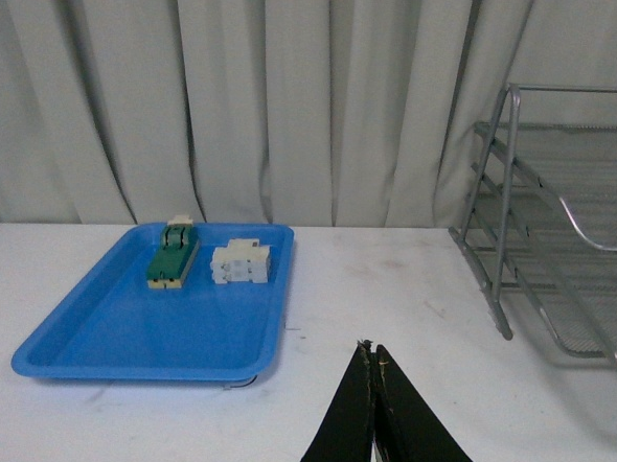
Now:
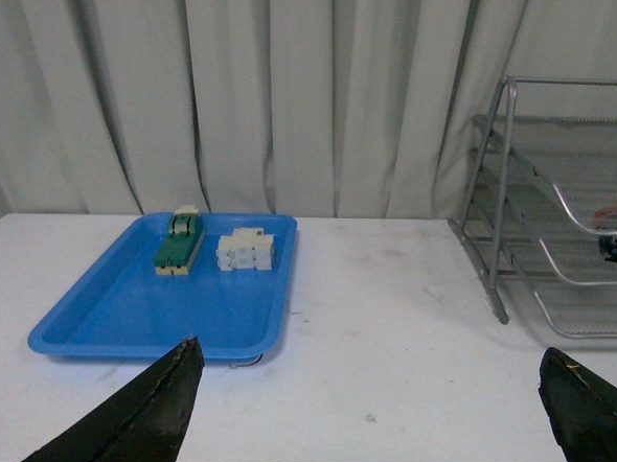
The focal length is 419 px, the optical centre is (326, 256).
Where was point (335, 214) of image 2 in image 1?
[333, 223]
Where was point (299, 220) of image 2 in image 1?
[296, 229]
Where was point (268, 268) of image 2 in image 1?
[264, 281]
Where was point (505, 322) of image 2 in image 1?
[509, 338]
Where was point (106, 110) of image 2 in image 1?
[97, 117]
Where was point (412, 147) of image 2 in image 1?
[412, 155]
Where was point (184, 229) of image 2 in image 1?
[178, 240]
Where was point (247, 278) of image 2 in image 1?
[242, 292]
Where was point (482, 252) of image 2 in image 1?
[484, 263]
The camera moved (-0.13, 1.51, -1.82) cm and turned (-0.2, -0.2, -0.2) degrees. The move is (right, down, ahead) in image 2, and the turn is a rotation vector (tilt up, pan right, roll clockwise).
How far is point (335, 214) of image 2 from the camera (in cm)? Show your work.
In image 1: (333, 223)
Lens distortion: small
Without the rotation = (333, 223) rotated by (0.2, 0.2, 0.2) degrees = (335, 222)
Disparity in y = 222 - 214 = 8 px, too small to triangulate
Estimated depth ≈ 74.7 cm
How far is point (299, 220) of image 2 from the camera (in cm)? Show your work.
In image 1: (296, 229)
Lens distortion: small
Without the rotation = (296, 229) rotated by (0.2, 0.2, 0.2) degrees = (298, 227)
Disparity in y = 227 - 220 = 7 px, too small to triangulate
Estimated depth ≈ 74.3 cm
